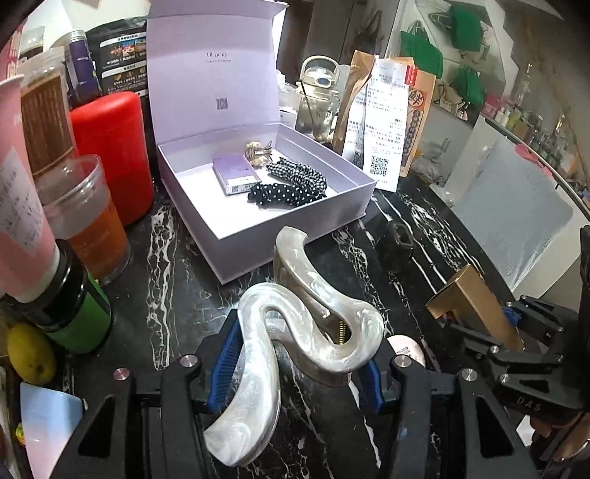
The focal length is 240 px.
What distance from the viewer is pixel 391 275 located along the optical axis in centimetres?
26.2

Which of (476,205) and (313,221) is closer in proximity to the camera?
(313,221)

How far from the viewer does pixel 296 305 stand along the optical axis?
0.324 ft

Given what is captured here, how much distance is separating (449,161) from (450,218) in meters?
1.969

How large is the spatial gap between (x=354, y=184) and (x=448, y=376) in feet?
0.951

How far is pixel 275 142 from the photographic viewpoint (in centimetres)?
41.9

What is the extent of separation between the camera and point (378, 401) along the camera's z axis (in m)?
0.060

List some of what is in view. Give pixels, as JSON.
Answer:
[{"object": "pale grey-blue cloth", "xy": [514, 220]}, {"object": "long curved shelf", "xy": [535, 153]}]

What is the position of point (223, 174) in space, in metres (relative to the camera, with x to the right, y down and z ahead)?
(-0.100, -0.092, 0.314)

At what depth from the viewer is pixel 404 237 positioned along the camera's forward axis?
254 millimetres

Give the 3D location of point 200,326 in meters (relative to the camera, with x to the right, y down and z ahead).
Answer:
(-0.080, 0.073, 0.182)

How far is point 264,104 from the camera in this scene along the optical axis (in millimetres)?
363

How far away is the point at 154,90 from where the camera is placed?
0.795ft

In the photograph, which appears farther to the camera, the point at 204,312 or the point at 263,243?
the point at 263,243

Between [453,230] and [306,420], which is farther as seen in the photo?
[453,230]

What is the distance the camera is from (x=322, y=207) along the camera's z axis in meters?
0.245

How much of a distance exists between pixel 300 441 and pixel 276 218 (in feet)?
0.609

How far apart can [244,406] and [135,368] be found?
0.144m
